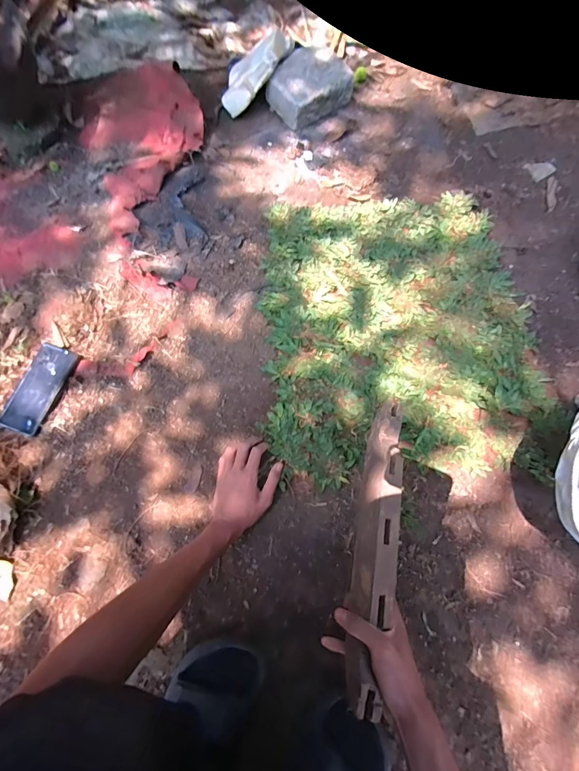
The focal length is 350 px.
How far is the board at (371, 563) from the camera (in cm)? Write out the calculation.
Edge pixels: (393, 402), (357, 716)
Real span: about 42.3 cm
Span in the image = sqrt((393 - 357)^2 + (716 - 402)^2) = 316 px
Distance = focal length * real span / span in the image = 350 * 42.3 / 316 = 46.9 cm
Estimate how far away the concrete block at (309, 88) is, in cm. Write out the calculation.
Edge pixels: (280, 118), (342, 59)
Real span: about 22.4 cm
Span in the image = sqrt((342 - 280)^2 + (118 - 59)^2) = 86 px
Distance = focal length * real span / span in the image = 350 * 22.4 / 86 = 91.2 cm
